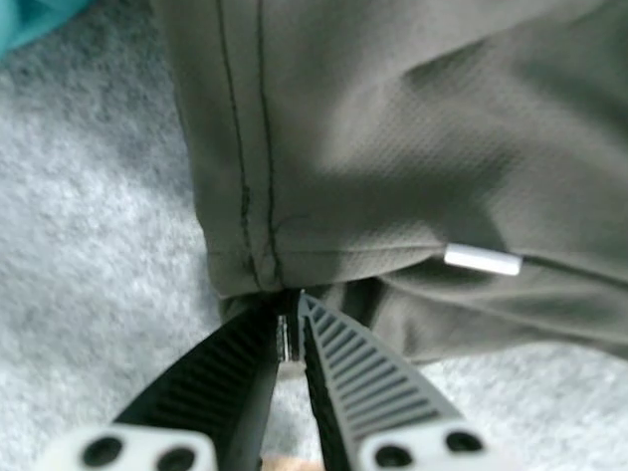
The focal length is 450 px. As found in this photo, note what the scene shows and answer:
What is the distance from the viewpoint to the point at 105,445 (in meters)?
0.070

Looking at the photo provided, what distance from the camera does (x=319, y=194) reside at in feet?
0.404

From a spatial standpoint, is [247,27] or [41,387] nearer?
[247,27]

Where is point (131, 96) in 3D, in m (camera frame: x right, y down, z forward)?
(-0.047, -0.036, 0.116)

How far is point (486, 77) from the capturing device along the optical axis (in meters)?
0.110

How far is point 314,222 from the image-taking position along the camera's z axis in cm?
12.6

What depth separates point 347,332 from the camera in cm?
10.2

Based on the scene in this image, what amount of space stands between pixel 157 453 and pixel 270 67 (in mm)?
84

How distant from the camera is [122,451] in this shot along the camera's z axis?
0.226ft

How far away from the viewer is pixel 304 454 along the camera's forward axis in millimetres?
181

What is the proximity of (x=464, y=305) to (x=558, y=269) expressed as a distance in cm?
2.8

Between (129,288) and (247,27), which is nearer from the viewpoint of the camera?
(247,27)

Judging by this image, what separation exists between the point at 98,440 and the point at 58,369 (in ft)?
0.385

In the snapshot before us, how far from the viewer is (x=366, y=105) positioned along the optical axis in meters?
0.113

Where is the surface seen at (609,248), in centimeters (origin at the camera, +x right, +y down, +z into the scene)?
(8.3, 0.4, 12.9)

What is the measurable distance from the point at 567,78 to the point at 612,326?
2.94 inches

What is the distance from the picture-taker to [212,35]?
4.12 inches

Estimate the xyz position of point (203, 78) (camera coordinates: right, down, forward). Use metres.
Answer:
(-0.027, -0.038, 0.110)

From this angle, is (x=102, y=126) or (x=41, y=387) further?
(x=41, y=387)

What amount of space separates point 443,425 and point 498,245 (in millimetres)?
68
